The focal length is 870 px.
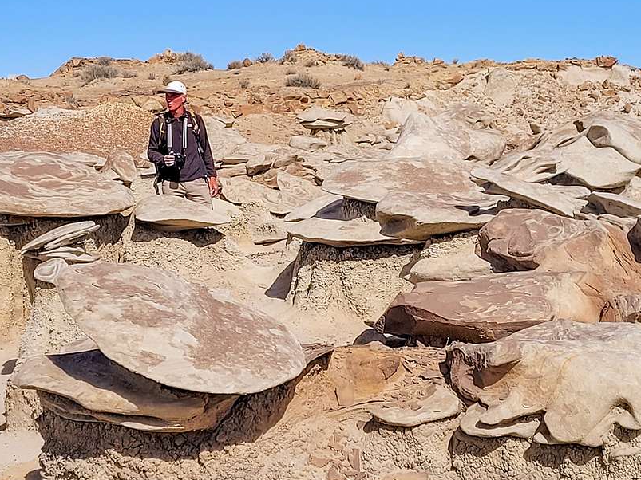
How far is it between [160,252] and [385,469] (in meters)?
3.99

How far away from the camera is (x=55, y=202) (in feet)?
23.0

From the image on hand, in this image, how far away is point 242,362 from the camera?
132 inches

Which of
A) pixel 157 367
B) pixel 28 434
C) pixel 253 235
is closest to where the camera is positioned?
pixel 157 367

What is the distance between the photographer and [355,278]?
6.33m

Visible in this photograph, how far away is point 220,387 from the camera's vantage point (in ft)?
10.4

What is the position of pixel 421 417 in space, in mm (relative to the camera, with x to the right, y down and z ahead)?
(412, 722, 3571)

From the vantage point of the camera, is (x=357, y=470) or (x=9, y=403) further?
(x=9, y=403)

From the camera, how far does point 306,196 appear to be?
11020 mm

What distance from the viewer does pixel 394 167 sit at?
7.21m

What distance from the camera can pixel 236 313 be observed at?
3710 millimetres

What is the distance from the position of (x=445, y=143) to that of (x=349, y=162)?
50.5 inches

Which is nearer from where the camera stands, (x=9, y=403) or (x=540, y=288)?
(x=540, y=288)

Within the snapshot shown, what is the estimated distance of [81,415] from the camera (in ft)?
10.8

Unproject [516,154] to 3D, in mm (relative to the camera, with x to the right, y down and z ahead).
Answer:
(1719, -752, 7698)

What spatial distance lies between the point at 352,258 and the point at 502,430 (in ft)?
10.0

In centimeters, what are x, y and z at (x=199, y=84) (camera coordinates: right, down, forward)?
(-315, -405, 2262)

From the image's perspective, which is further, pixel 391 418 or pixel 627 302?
pixel 627 302

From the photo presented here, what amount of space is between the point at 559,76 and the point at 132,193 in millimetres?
13043

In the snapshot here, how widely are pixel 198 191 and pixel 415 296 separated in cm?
396

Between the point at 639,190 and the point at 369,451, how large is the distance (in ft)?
12.2

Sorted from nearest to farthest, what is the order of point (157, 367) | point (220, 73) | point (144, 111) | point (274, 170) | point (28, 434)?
point (157, 367) → point (28, 434) → point (274, 170) → point (144, 111) → point (220, 73)

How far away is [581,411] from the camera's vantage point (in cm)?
332
